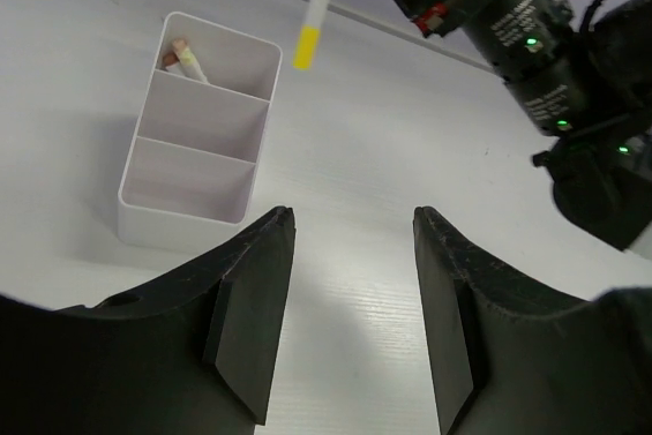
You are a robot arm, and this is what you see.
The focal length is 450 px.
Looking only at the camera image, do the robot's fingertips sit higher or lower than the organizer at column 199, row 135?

lower

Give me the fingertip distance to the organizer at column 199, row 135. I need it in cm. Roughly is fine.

30 cm

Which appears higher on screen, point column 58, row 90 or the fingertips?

point column 58, row 90

